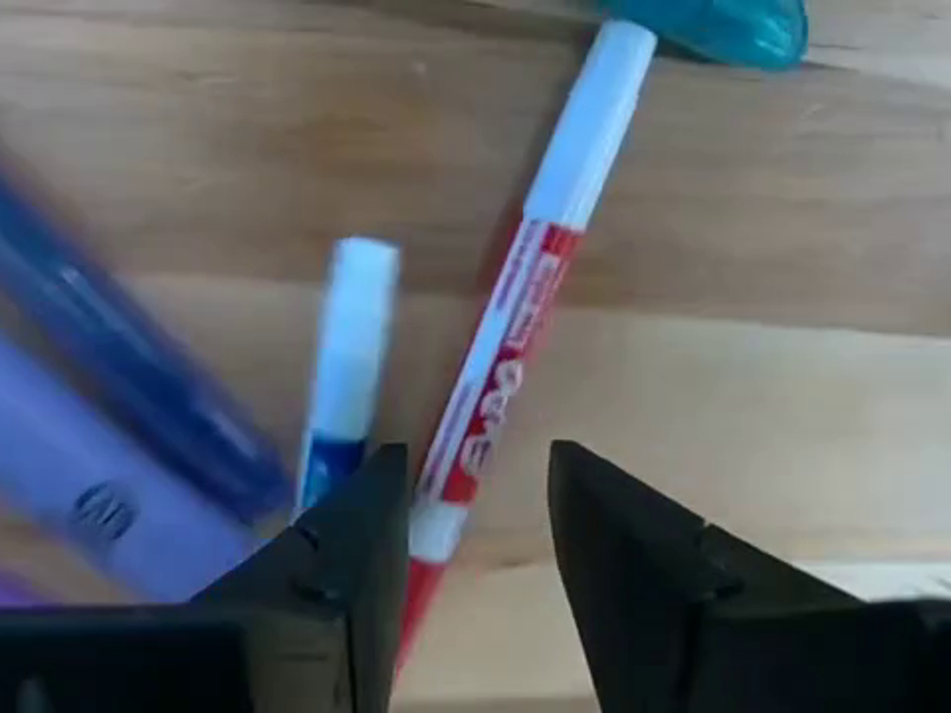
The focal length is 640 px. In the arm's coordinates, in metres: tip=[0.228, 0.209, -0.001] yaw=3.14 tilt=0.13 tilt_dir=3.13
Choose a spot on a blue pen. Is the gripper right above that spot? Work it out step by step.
Blue pen: pixel (38, 278)
Going straight down, the gripper lands at: (481, 452)
Error right in the image ~ -0.066 m
Error up in the image ~ 0.034 m
Image right, in the arm's axes = (cos(yaw), sin(yaw)) = (cos(3.14), sin(3.14)) = (-1.000, 0.002)
Image up, in the arm's axes = (-sin(yaw), cos(yaw)) = (-0.002, -1.000)
Move = error right * image right + error up * image up = -0.066 * (-1.000, 0.002) + 0.034 * (-0.002, -1.000) = (0.066, -0.034) m
Target = tip + move = (0.228, 0.209) + (0.066, -0.034) = (0.294, 0.175) m
Length of the move = sqrt(0.066**2 + (-0.034)**2) = 0.074 m
Lined up (within 0.02 m)? 0.074 >= 0.02, so no
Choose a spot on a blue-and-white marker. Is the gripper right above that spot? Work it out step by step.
Blue-and-white marker: pixel (347, 367)
Going straight down, the gripper lands at: (481, 452)
Error right in the image ~ -0.023 m
Error up in the image ~ 0.018 m
Image right, in the arm's axes = (cos(yaw), sin(yaw)) = (cos(3.14), sin(3.14)) = (-1.000, 0.002)
Image up, in the arm's axes = (-sin(yaw), cos(yaw)) = (-0.002, -1.000)
Move = error right * image right + error up * image up = -0.023 * (-1.000, 0.002) + 0.018 * (-0.002, -1.000) = (0.023, -0.018) m
Target = tip + move = (0.228, 0.209) + (0.023, -0.018) = (0.251, 0.191) m
Length of the move = sqrt(0.023**2 + (-0.018)**2) = 0.029 m
Lined up (within 0.02 m)? 0.029 >= 0.02, so no
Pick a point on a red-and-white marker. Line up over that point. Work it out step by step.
Red-and-white marker: pixel (522, 315)
Going straight down, the gripper lands at: (481, 452)
Error right in the image ~ 0.007 m
Error up in the image ~ 0.024 m
Image right, in the arm's axes = (cos(yaw), sin(yaw)) = (cos(3.14), sin(3.14)) = (-1.000, 0.002)
Image up, in the arm's axes = (-sin(yaw), cos(yaw)) = (-0.002, -1.000)
Move = error right * image right + error up * image up = 0.007 * (-1.000, 0.002) + 0.024 * (-0.002, -1.000) = (-0.007, -0.024) m
Target = tip + move = (0.228, 0.209) + (-0.007, -0.024) = (0.221, 0.185) m
Length of the move = sqrt((-0.007)**2 + (-0.024)**2) = 0.025 m
Lined up before moving (within 0.02 m)? 0.025 >= 0.02, so no
